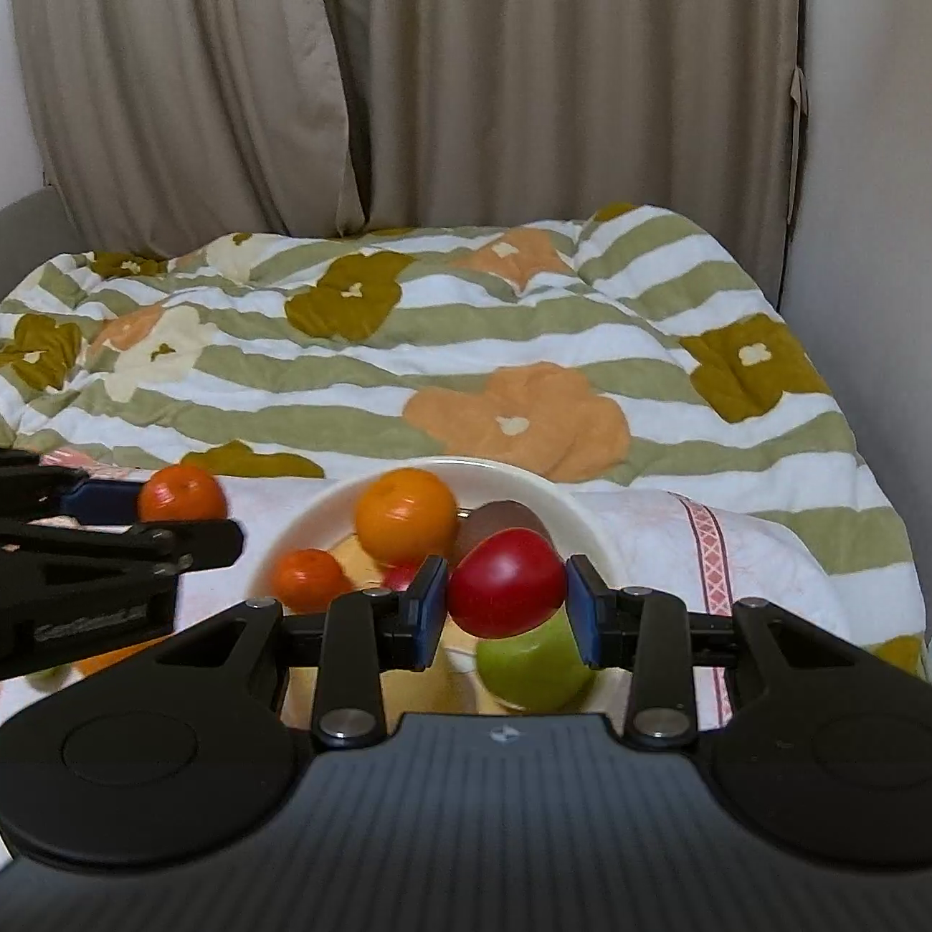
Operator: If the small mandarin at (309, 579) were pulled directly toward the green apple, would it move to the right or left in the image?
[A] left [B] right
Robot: [B]
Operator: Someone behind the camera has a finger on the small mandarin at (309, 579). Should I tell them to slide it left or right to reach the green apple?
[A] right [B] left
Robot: [A]
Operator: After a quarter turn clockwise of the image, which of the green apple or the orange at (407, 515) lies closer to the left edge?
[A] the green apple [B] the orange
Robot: [A]
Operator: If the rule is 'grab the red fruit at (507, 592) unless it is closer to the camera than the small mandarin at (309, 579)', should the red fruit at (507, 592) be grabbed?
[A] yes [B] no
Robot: [B]
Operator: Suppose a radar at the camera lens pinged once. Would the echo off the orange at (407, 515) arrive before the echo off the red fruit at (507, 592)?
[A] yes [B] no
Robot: [B]
